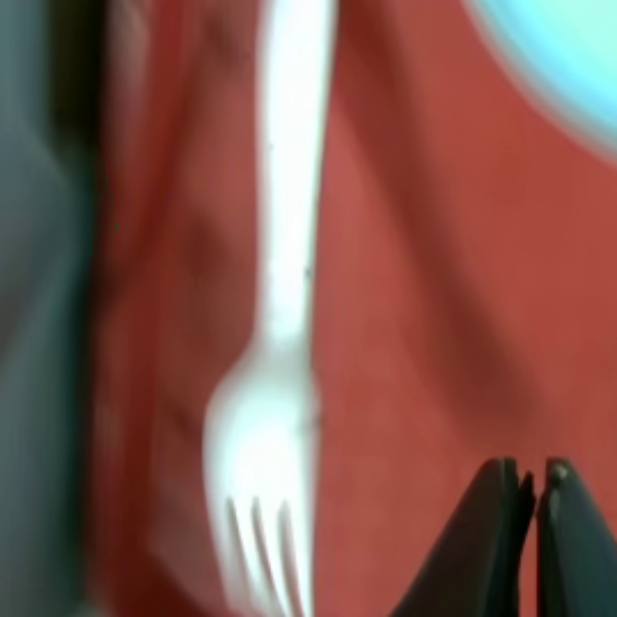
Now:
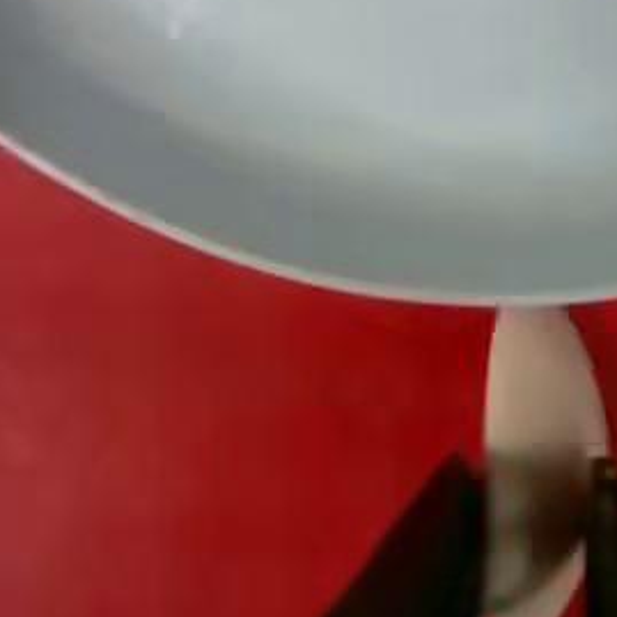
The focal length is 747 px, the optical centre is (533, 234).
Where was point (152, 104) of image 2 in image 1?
[577, 84]
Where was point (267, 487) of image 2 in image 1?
[576, 274]
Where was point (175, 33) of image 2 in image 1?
[587, 55]
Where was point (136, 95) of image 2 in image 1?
[571, 80]
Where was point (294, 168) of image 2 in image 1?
out of view
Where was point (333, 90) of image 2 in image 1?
out of view
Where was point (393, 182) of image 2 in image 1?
out of view
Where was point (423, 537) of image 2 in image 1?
on the gripper
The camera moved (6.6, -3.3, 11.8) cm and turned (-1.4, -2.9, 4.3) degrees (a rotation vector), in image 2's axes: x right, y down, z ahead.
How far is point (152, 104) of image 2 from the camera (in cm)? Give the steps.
Same point in image 1: (577, 84)
Lens distortion: small
With the camera's turn undone = (577, 84) rotated by (1.4, 2.9, -4.3) degrees = (603, 60)
Shift in x = 603 - 152 = 451 px
Pixels from centre = 603 - 533 = 70 px
Depth = (focal length · move right - pixels from centre · move ahead) / shift = (747 · 6.6 - 70 · 11.8) / 451 = (4930.2 - 826) / 451 = 4104.2 / 451 = 9.1 cm
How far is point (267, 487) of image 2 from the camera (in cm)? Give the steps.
Same point in image 1: (576, 274)
Lens distortion: small
With the camera's turn undone = (576, 274) rotated by (1.4, 2.9, -4.3) degrees = (616, 251)
Shift in x = 616 - 267 = 349 px
Pixels from centre = 616 - 533 = 83 px
Depth = (focal length · move right - pixels from centre · move ahead) / shift = (747 · 6.6 - 83 · 11.8) / 349 = (4930.2 - 979.4) / 349 = 3950.8 / 349 = 11.3 cm
